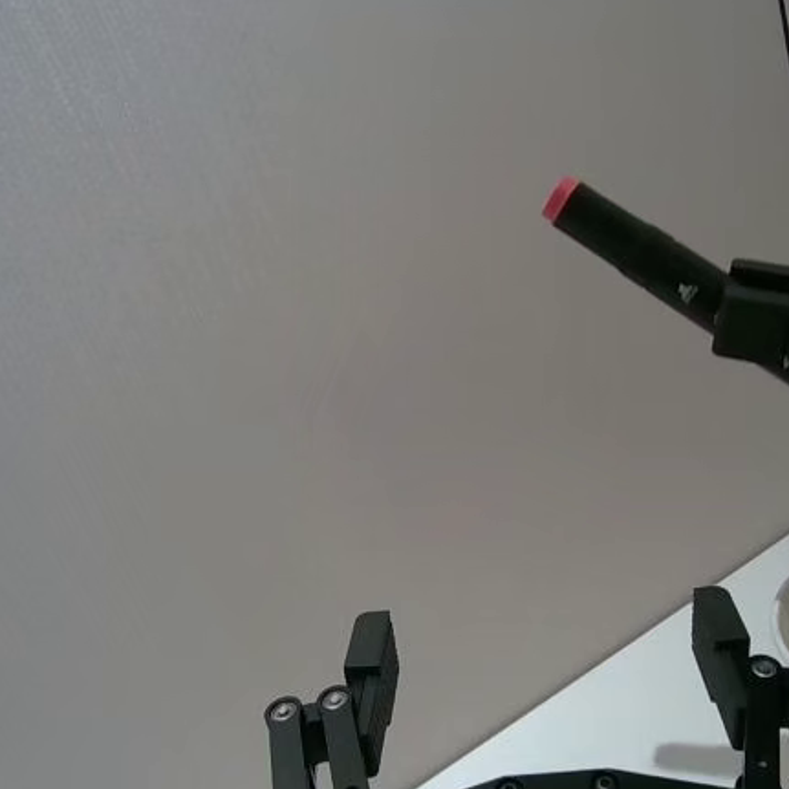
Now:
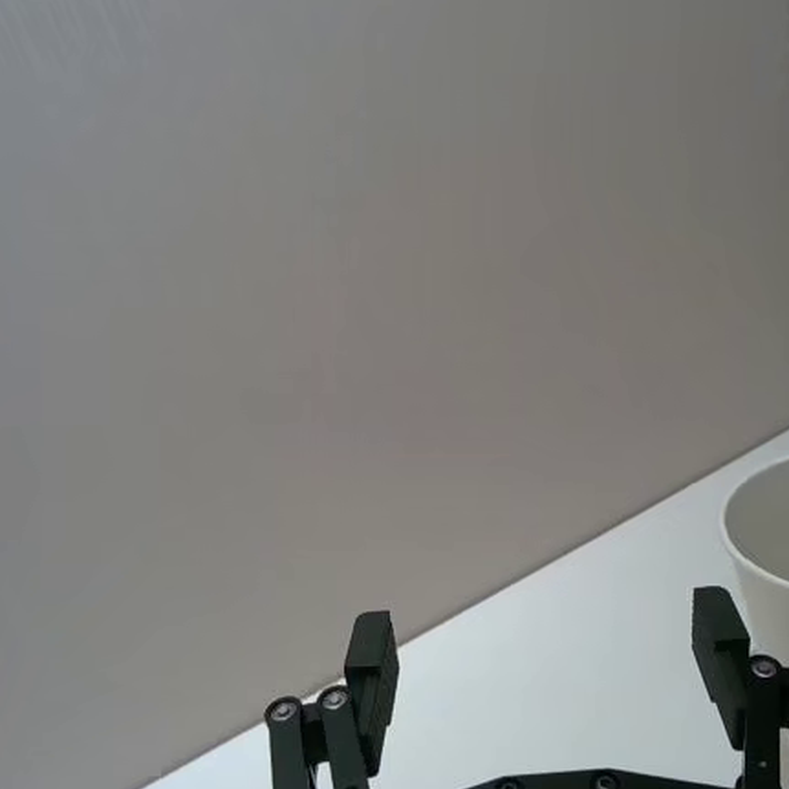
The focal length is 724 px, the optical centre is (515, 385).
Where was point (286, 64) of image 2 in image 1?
[274, 169]
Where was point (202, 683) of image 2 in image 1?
out of view
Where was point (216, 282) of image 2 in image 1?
[207, 400]
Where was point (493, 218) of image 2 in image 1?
[499, 311]
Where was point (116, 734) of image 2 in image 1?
out of view
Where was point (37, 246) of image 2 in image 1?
[11, 375]
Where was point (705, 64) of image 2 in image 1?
[708, 140]
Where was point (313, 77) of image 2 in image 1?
[304, 180]
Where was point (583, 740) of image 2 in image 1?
out of view
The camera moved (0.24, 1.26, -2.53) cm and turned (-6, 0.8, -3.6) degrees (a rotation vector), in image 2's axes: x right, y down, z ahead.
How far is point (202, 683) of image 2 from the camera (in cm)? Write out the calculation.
Match in image 1: out of view, so can't triangulate
Depth ≈ 35.3 cm
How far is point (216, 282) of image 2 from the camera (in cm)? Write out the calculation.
Match in image 1: (207, 400)
Lens distortion: small
Without the rotation = (207, 400) rotated by (6, -0.8, 3.6) degrees = (196, 304)
Disparity in y = 304 - 282 = 22 px
Pixels from centre = 304 - 385 = -81 px
Depth = (focal length * move down - pixels from centre * move ahead) / disparity = (724 * 1.26 - (-81) * (-2.53)) / 22 = (912.24 - 204.93) / 22 = 707.31 / 22 = 32.2 cm
